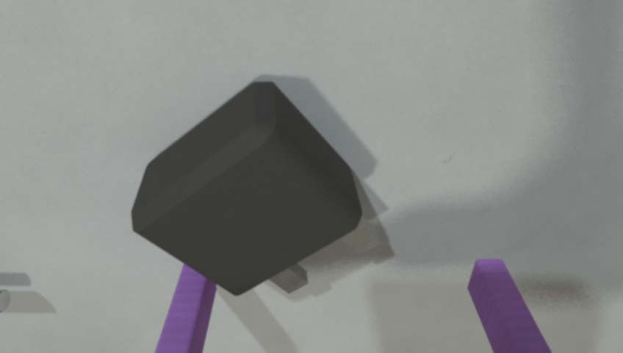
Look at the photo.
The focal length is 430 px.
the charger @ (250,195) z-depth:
7.9 centimeters.
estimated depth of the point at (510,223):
12.3 centimeters.
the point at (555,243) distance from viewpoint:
13.1 centimeters.
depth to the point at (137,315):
13.3 centimeters.
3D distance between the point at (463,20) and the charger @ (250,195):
5.4 centimeters.
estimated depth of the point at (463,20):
8.5 centimeters.
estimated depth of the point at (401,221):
11.9 centimeters.
